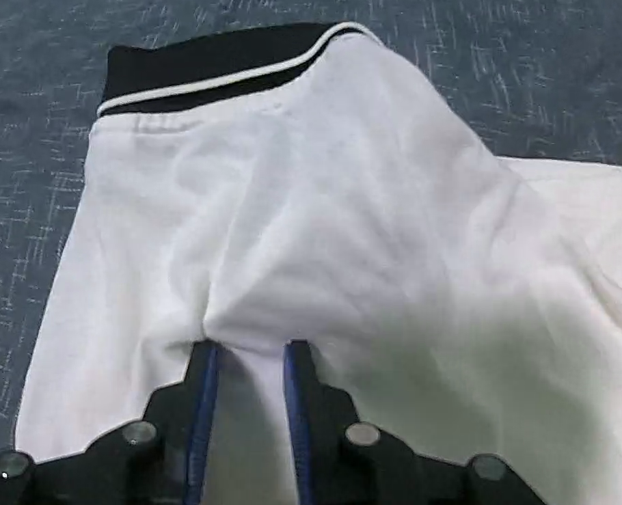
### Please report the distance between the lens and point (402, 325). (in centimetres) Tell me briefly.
Roughly 11.8 cm.

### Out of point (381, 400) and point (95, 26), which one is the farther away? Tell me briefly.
Point (95, 26), I'd say.

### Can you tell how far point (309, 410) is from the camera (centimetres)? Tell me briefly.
That's 9.0 cm.

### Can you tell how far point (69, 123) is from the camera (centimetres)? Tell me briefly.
It's roughly 16.4 cm from the lens.

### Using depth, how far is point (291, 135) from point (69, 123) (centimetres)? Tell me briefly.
About 11.6 cm apart.

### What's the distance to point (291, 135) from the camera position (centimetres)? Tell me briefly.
Point (291, 135) sits about 12.5 cm away.

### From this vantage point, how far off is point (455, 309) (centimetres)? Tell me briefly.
Around 12.0 cm.

